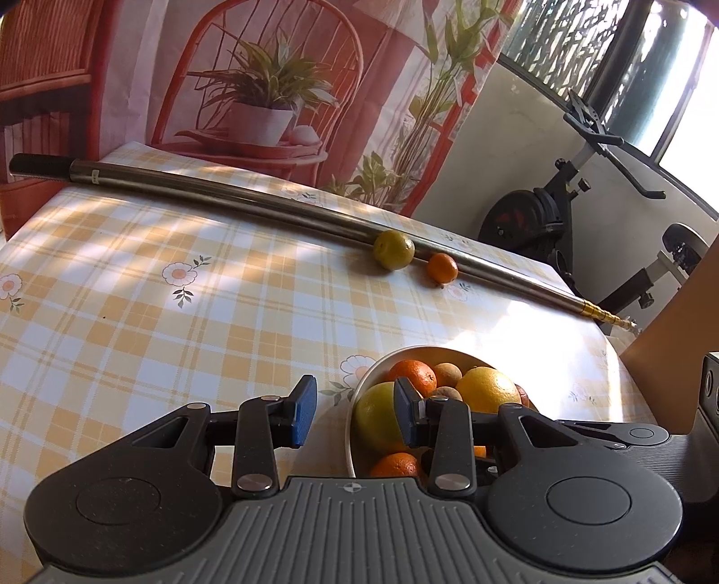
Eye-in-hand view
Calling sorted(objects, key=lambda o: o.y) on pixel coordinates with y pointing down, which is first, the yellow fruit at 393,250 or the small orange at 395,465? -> The yellow fruit.
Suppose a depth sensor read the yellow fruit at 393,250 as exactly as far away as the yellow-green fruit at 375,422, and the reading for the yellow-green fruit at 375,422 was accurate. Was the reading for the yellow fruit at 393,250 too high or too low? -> Too low.
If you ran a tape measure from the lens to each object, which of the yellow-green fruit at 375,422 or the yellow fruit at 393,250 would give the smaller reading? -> The yellow-green fruit.
